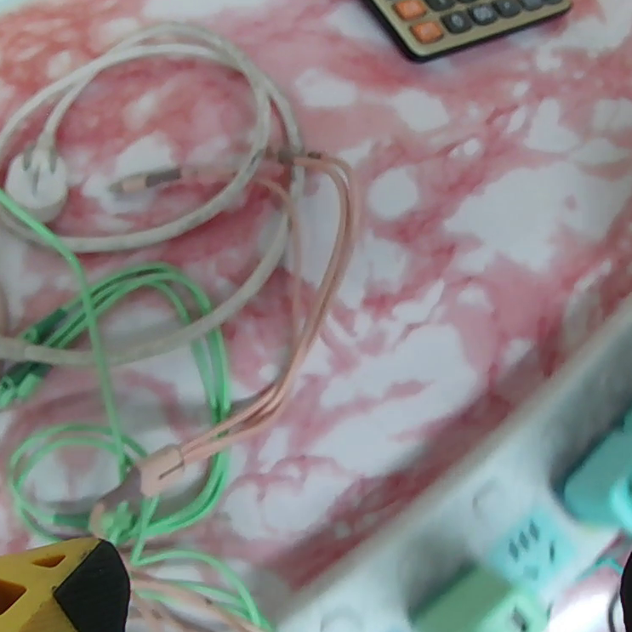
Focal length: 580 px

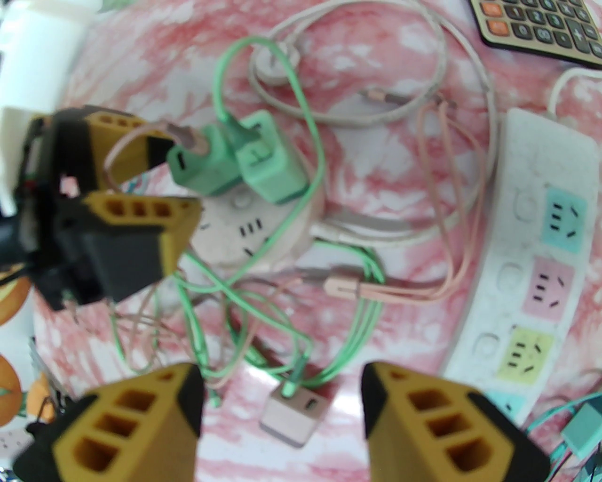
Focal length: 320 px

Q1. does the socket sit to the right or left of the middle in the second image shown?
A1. Right.

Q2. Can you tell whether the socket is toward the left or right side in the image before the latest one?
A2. Right.

